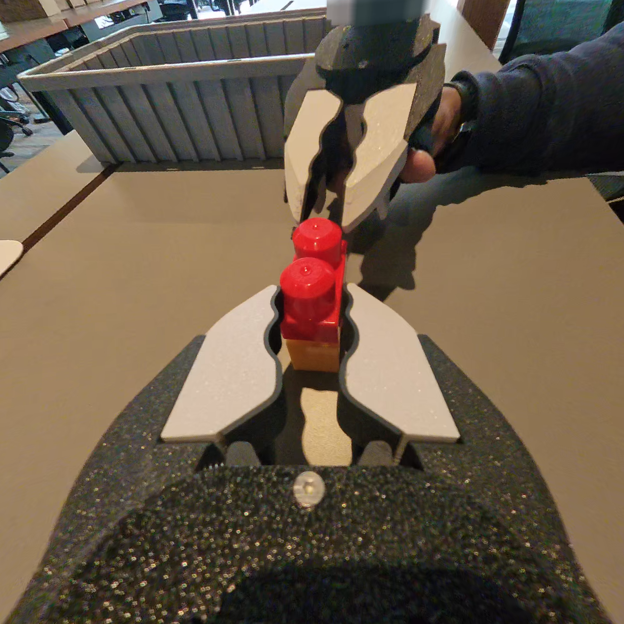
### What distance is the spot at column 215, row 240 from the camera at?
27cm.

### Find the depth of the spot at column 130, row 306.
23cm.

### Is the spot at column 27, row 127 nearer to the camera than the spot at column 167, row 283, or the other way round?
The spot at column 167, row 283.

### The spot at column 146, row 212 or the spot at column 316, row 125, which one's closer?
The spot at column 316, row 125.

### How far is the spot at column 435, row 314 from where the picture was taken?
20cm.

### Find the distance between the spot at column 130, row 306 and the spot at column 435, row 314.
25cm.

